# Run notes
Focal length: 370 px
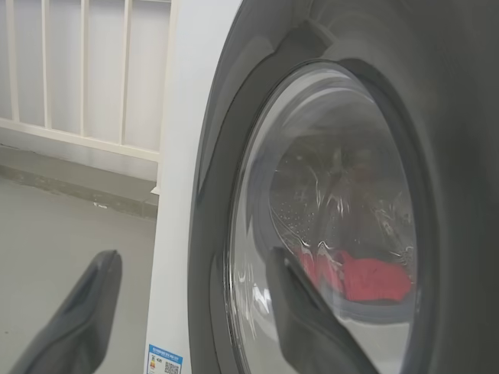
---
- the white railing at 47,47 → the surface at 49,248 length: 0.938 metres
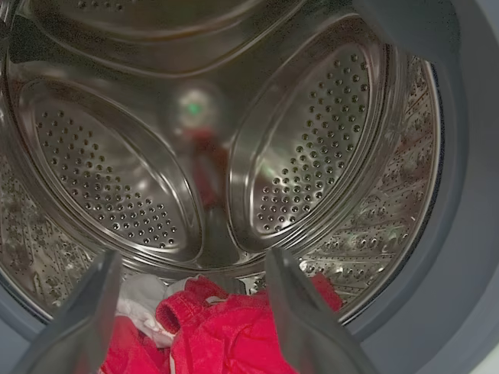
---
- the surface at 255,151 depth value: 0.528 metres
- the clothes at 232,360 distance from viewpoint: 0.261 metres
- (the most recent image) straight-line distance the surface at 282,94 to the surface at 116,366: 0.376 metres
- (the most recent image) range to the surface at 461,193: 0.207 metres
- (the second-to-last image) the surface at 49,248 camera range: 1.187 metres
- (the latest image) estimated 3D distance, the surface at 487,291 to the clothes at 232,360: 0.164 metres
